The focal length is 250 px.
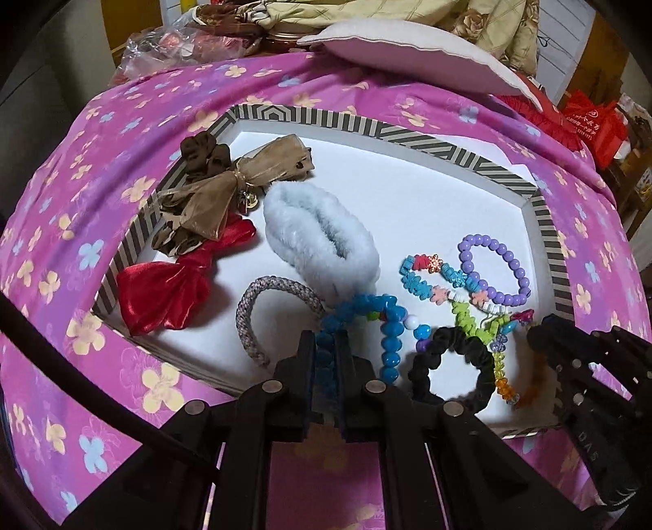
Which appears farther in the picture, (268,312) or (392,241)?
(392,241)

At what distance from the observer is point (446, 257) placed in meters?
0.176

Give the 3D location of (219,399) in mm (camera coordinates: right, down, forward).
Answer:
(-64, 75, 127)

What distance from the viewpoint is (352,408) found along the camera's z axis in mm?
73

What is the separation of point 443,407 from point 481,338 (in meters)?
0.104

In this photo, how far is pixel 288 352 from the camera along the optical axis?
14.0 centimetres

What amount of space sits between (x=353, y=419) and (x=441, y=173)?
0.757 feet

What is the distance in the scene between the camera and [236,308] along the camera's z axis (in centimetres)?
14.9

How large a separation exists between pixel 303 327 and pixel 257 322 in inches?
1.12

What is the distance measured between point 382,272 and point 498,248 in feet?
0.375

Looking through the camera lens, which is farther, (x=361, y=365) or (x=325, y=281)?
(x=325, y=281)

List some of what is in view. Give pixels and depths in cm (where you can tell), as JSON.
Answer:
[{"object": "tan bow", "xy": [220, 192], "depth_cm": 14.2}, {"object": "fluffy pale-blue scrunchie", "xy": [322, 241], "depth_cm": 12.2}, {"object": "red bow", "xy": [171, 294], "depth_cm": 12.6}, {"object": "grey braided tie", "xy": [261, 310]}, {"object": "blue bead bracelet", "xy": [389, 326]}, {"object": "brown scrunchie", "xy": [204, 157], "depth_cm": 15.9}]

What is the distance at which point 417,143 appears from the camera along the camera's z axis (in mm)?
198

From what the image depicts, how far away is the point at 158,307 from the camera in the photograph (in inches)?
4.79

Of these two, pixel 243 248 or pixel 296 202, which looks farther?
pixel 243 248

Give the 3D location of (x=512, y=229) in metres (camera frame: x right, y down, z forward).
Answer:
(0.184, -0.044, 0.196)

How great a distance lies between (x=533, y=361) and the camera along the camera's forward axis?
0.467ft

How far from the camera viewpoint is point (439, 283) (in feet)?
0.546
